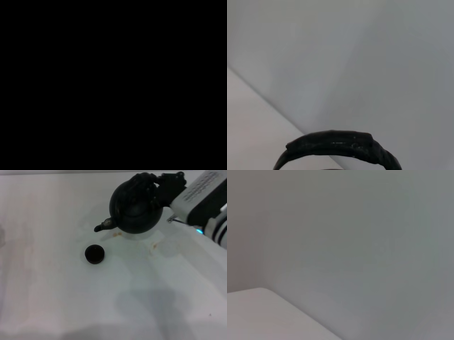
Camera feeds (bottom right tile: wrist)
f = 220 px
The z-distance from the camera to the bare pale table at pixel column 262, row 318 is thirty-six centimetres.
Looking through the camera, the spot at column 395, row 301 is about forty-one centimetres away.
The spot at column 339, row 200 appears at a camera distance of forty-one centimetres.
